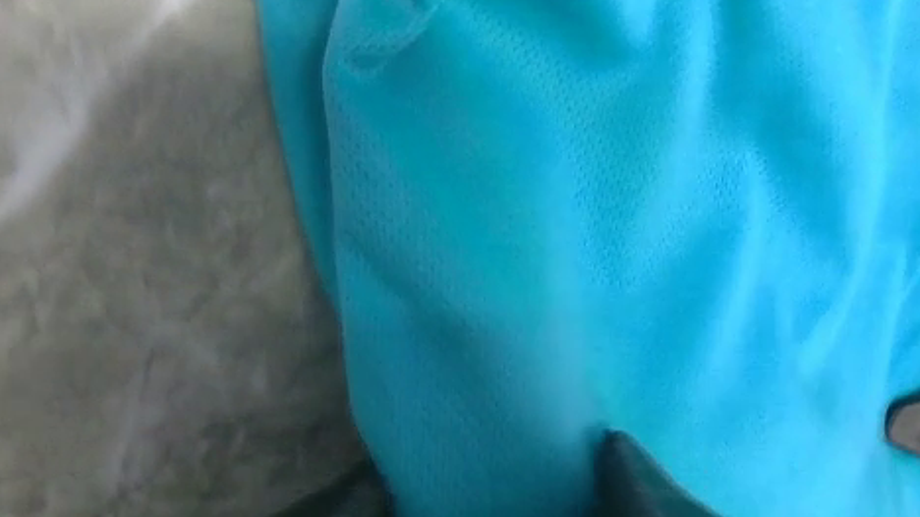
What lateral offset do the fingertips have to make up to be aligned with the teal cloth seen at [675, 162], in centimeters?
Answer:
3.4 right
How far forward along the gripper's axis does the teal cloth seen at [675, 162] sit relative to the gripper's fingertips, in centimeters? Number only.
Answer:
5.6
